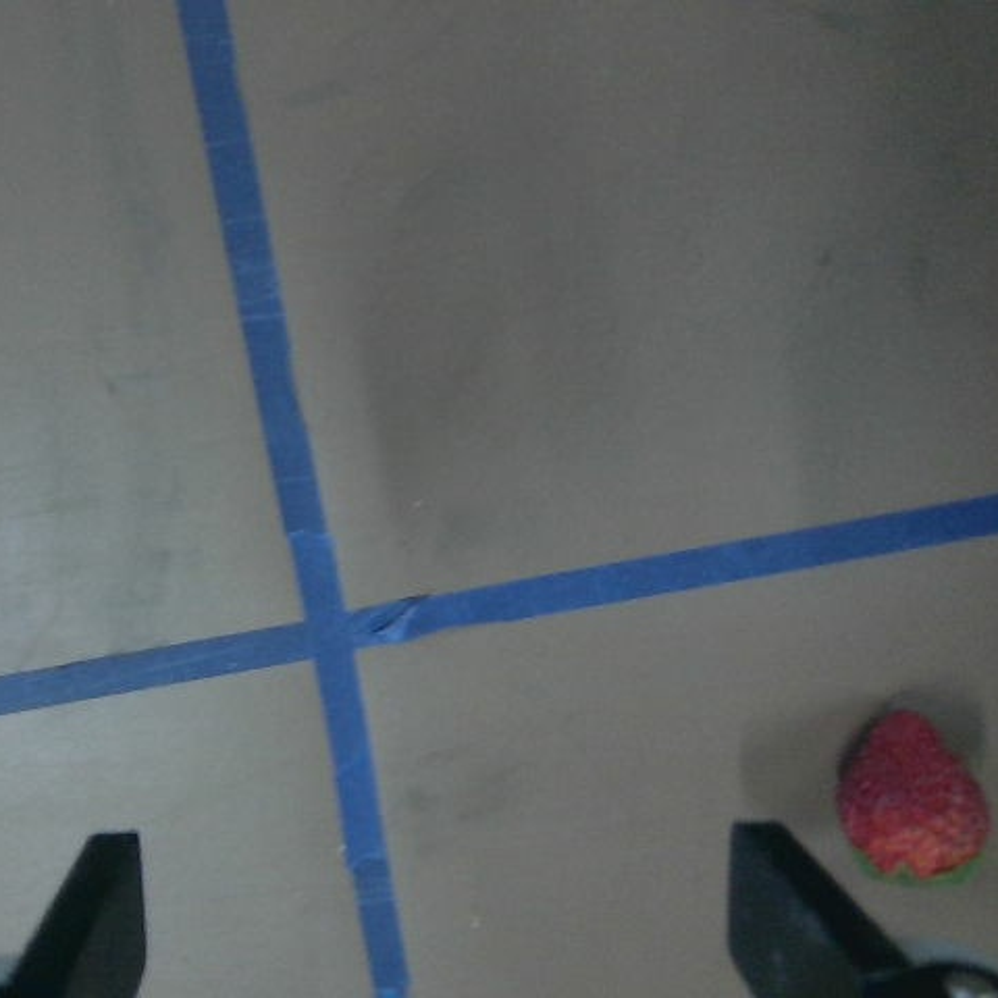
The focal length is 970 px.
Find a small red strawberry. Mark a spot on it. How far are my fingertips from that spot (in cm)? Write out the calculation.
Where the fingertips would meet: at (429, 849), depth ~ 16.0 cm
Small red strawberry: at (915, 816), depth ~ 22.0 cm
Ahead = object depth - fingertip depth = 22.0 - 16.0 = 6.0 cm
Right of the fingertips ~ 11.6 cm
Down from the fingertips ~ 1.4 cm
Total distance = sqrt(ahead**2 + right**2 + down**2) = sqrt(6.0**2 + 11.6**2 + 1.4**2) = 13.1 cm
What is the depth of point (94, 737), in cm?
23.9
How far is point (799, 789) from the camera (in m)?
0.25
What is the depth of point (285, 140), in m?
0.20
